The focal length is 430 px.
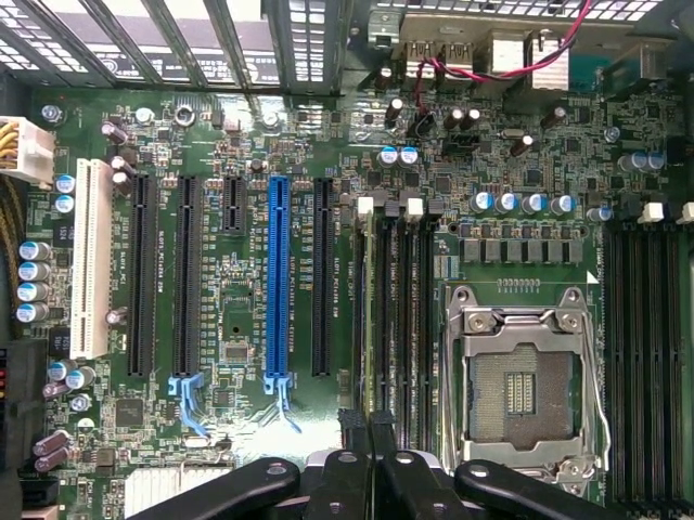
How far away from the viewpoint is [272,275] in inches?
7.71

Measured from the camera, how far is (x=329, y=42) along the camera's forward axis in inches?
6.35

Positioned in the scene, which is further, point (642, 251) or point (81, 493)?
point (642, 251)

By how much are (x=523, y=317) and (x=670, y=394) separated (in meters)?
0.09

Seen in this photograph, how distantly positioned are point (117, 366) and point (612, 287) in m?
0.24

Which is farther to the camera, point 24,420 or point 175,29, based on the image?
point 24,420

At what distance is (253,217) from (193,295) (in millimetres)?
45

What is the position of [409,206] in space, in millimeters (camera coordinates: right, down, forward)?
(28, -26, 188)

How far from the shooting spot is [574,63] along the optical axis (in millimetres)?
204

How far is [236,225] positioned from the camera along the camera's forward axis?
0.638 feet

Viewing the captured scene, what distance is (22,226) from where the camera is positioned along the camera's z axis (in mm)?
192

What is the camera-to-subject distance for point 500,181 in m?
0.21

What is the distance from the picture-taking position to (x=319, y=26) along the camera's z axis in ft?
0.49

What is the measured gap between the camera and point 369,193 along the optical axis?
20.1 centimetres

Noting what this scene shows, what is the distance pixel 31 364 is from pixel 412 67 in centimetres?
21.2

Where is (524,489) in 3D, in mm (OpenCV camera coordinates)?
(37, 47, 88)

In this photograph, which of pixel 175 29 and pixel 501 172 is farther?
pixel 501 172
